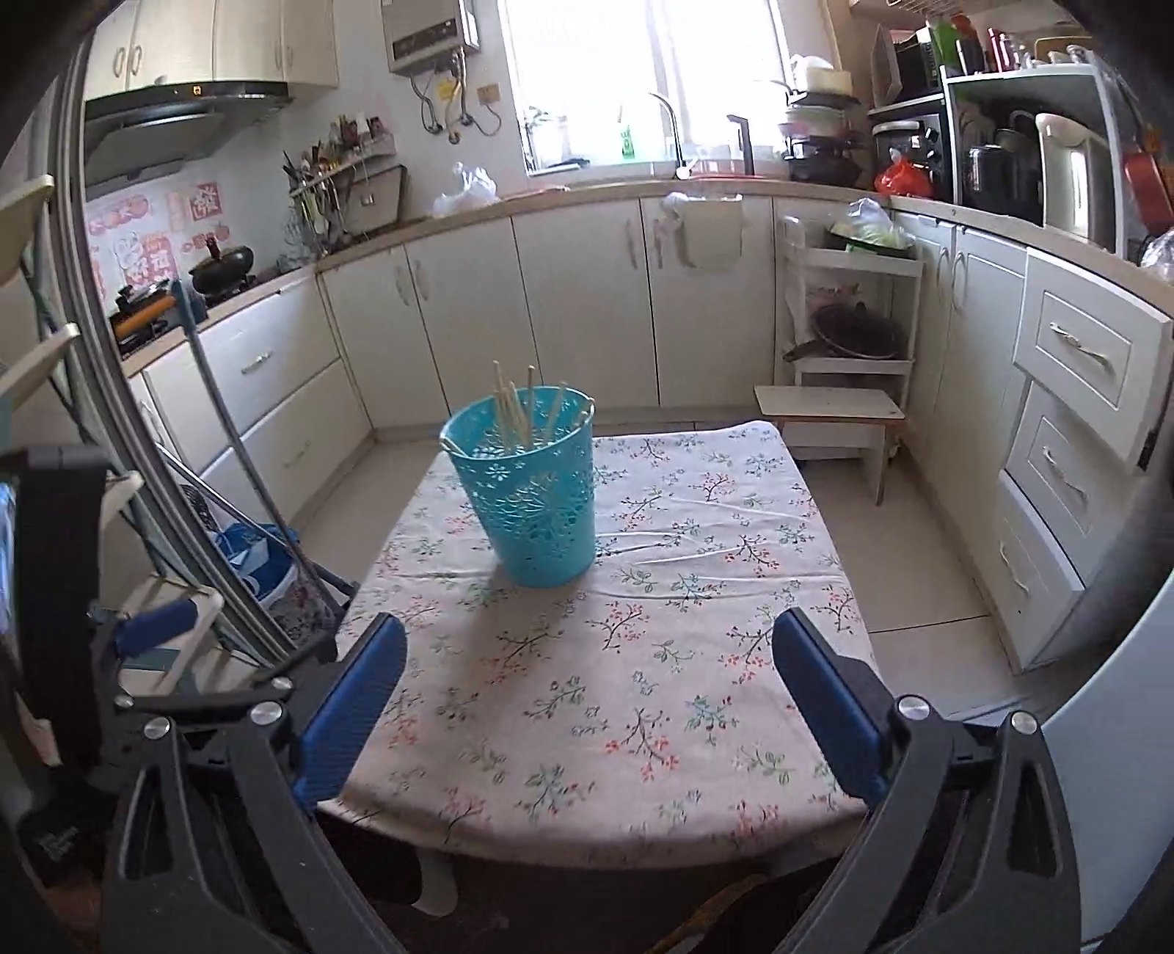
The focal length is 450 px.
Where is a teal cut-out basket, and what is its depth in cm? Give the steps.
Position in the image: (532, 501)
Edge pixels: (464, 489), (593, 487)
Size in pixels = √((593 − 464)² + (489 − 487)²) = 129 px
Real size ≈ 11.2 cm
Distance = focal length × real size ÷ size in pixels = 450 × 11.2 ÷ 129 = 39.1 cm
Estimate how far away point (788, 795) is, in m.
0.230
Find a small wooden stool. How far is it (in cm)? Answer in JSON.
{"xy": [817, 405], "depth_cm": 97.4}
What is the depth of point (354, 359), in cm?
146.0
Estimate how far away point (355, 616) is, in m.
0.415
